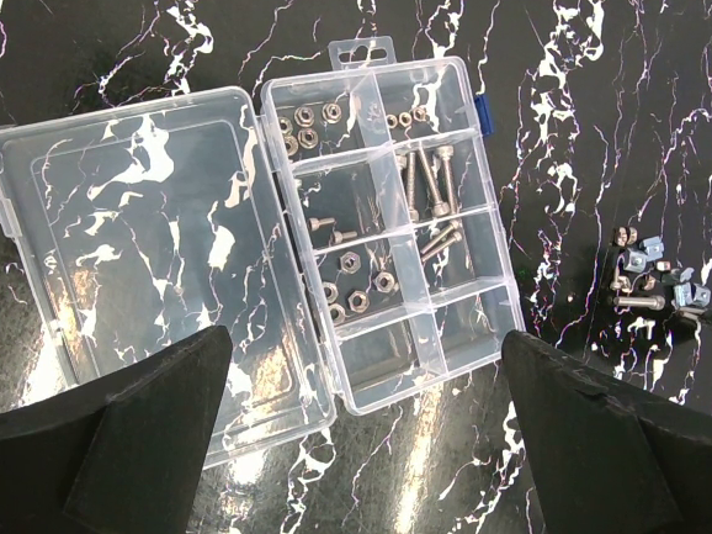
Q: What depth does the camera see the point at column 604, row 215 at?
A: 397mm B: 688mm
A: A: 397mm
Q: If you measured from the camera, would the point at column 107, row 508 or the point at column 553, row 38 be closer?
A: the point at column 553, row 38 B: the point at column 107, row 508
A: B: the point at column 107, row 508
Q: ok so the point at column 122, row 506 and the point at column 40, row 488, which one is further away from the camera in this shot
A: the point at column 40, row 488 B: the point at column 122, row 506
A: B: the point at column 122, row 506
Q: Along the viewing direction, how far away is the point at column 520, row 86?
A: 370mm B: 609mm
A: A: 370mm
